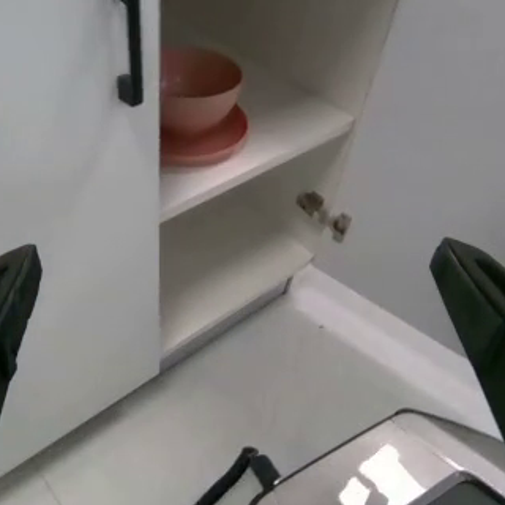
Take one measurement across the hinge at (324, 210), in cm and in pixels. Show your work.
Actual span ~ 9.8 cm
Opposite edges: (305, 192), (346, 231)
Apparent span = sqrt((346 - 305)**2 + (231 - 192)**2) = 57 px
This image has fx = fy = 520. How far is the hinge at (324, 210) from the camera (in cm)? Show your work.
Distance = focal length * actual span / apparent span = 520 * 9.8 / 57 = 89.4 cm
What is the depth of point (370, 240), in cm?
85.7
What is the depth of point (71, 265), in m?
0.509
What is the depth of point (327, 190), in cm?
86.0
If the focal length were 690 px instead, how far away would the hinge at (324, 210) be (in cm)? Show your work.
Distance = focal length * actual span / apparent span = 690 * 9.8 / 57 = 118.6 cm
